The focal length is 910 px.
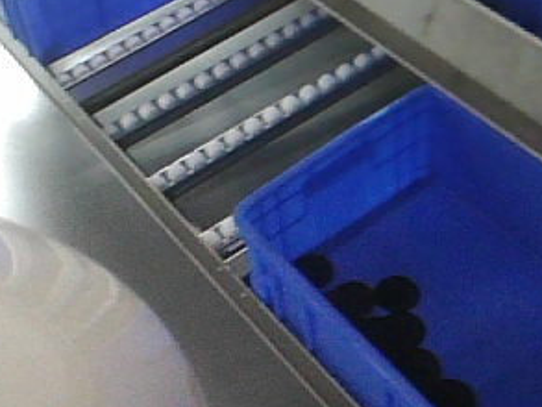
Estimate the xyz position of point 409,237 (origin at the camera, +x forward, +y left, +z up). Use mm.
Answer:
(1365, -200, -51)

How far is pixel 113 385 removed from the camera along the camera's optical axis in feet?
0.325

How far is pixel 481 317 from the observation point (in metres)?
1.271

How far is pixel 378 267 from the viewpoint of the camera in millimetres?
1360

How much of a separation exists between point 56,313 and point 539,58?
546mm

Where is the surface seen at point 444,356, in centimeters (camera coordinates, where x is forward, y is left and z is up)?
(126.5, -23.2, -20.7)

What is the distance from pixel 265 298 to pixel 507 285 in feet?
1.087

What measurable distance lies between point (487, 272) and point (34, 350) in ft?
4.172

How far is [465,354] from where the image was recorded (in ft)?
4.108

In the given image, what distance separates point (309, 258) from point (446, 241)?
0.701 feet

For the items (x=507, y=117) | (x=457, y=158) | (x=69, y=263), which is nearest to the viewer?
(x=69, y=263)

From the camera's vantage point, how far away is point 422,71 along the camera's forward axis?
71.0 cm

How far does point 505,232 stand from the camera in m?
1.372

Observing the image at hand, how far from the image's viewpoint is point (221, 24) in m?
1.712

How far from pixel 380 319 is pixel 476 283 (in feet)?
0.455

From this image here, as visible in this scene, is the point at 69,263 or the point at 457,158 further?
the point at 457,158

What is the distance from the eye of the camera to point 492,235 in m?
1.368

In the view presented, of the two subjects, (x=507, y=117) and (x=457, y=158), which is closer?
(x=507, y=117)

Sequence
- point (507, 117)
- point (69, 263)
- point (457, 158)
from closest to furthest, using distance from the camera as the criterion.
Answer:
point (69, 263)
point (507, 117)
point (457, 158)

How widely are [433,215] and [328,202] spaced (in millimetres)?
156

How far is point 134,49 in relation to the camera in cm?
156.7

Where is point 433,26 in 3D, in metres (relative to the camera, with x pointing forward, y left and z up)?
(0.667, -0.112, 0.123)
